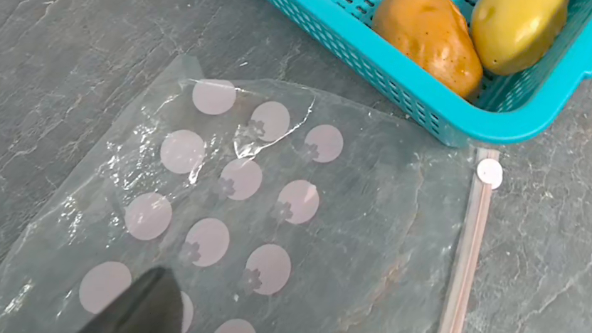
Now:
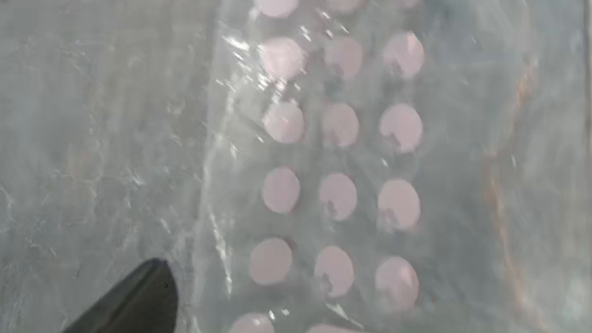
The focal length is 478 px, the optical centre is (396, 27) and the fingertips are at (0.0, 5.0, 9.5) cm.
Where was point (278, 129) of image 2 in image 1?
[137, 220]
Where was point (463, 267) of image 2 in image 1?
out of view
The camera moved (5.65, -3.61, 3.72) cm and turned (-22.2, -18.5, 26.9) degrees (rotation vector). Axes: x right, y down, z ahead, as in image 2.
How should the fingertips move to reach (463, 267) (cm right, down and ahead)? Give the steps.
Same point in image 1: out of view, so can't triangulate
Depth ≈ 23.9 cm
Right of the camera ≈ 3.3 cm
Down from the camera ≈ 11.3 cm
From the fingertips = (right, down, depth) − fingertips = (3.3, 11.3, 23.9) − (0.0, 5.0, 9.5) = (3.3, 6.3, 14.4) cm
Is that point where the fingertips would close? no
